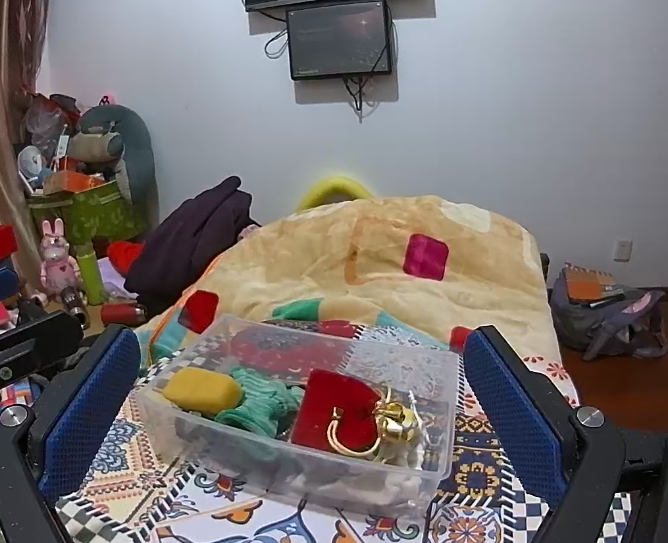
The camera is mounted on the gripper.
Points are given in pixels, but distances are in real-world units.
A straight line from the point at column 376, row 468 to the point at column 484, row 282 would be 0.58 m long.
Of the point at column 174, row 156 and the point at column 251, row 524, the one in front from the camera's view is the point at column 251, row 524.
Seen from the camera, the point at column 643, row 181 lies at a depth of 1.32 m.
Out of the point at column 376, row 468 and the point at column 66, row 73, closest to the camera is the point at column 376, row 468.
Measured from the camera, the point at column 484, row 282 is 0.77 m away.
